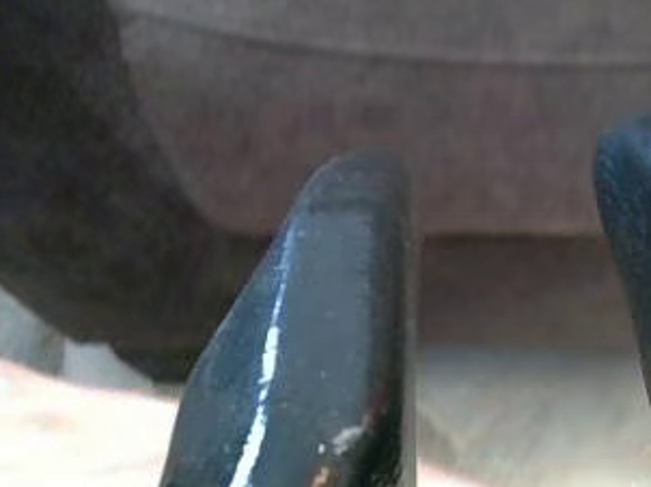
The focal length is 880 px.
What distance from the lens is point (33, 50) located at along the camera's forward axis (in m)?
0.45

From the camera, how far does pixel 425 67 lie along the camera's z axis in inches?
14.72

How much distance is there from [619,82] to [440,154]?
0.296 feet

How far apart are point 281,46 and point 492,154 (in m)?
0.11

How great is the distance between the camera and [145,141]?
1.534 feet

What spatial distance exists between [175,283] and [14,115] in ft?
0.49

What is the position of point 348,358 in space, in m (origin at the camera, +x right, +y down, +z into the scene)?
(0.002, 0.008, 0.061)

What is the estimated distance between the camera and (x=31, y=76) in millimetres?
458

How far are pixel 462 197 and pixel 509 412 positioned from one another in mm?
272

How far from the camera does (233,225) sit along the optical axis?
0.48 metres

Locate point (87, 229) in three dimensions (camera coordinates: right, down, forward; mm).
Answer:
(-145, -9, 544)

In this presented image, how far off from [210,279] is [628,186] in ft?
1.60

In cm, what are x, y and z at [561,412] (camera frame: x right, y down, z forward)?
(17.6, 12.7, 62.9)

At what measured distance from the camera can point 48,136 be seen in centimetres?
48.7

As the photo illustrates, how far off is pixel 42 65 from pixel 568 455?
1.433ft

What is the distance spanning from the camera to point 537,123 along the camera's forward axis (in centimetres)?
38.0

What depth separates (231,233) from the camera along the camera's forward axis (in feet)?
1.69

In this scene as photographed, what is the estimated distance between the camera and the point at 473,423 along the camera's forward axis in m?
0.64
